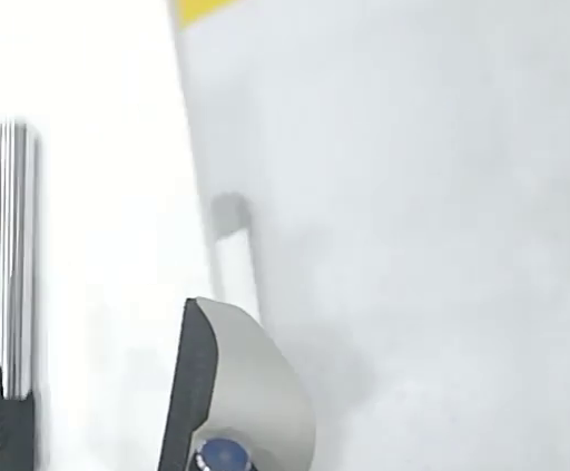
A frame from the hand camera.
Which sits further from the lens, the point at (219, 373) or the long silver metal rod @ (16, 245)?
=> The long silver metal rod @ (16, 245)
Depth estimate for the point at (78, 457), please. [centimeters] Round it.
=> Roughly 18cm
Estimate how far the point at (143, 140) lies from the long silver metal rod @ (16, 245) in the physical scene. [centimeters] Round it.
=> Roughly 6cm
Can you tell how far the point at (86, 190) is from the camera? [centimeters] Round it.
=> Roughly 19cm
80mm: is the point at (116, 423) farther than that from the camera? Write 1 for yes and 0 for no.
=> 1
